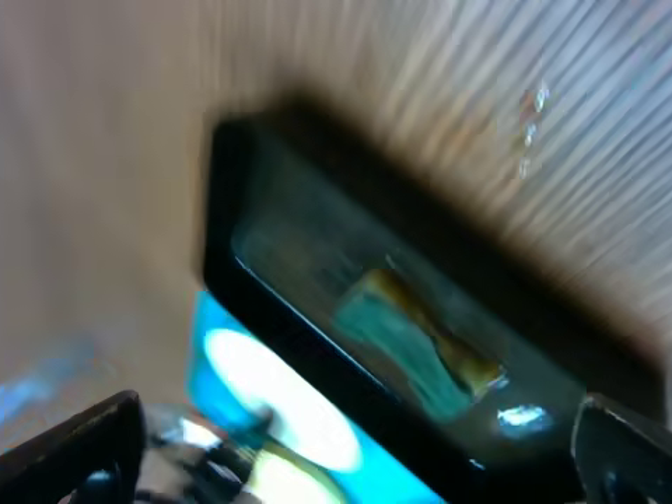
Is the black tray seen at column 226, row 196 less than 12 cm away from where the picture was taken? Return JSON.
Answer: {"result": false}
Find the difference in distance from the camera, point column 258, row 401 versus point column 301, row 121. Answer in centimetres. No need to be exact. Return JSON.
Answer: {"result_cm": 32}
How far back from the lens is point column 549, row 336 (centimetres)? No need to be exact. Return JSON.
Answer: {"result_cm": 19}
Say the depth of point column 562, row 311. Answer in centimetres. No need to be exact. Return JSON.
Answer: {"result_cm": 21}
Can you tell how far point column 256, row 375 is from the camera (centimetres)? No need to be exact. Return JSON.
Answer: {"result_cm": 50}
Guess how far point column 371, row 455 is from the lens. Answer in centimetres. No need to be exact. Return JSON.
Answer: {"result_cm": 44}
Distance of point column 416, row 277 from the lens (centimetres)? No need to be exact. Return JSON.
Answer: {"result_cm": 26}
